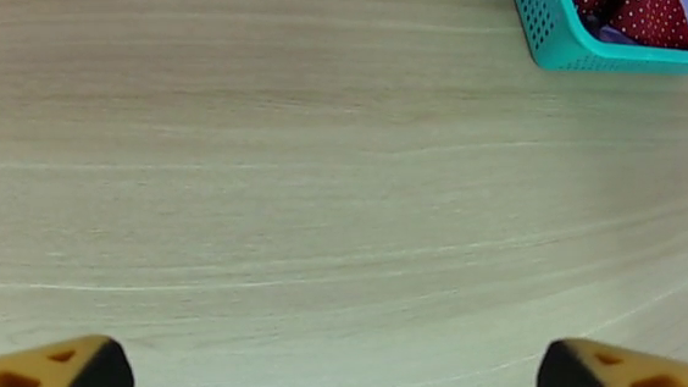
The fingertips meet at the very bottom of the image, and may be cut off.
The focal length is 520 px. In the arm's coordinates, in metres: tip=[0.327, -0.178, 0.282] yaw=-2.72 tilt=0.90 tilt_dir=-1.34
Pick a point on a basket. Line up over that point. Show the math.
Basket: pixel (561, 47)
Going straight down, the gripper lands at: (236, 334)
Error right in the image ≈ 0.264 m
Error up in the image ≈ 0.236 m
Image right, in the arm's axes = (cos(yaw), sin(yaw)) = (cos(-2.72), sin(-2.72)) = (-0.912, -0.409)
Image up, in the arm's axes = (-sin(yaw), cos(yaw)) = (0.409, -0.912)
Move = error right * image right + error up * image up = 0.264 * (-0.912, -0.409) + 0.236 * (0.409, -0.912) = (-0.144, -0.323) m
Goal = tip + move = (0.327, -0.178) + (-0.144, -0.323) = (0.183, -0.501) m
Length of the move = sqrt((-0.144)^2 + (-0.323)^2) = 0.354 m
Already lined up (within 0.02 m)? 0.354 >= 0.02, so no
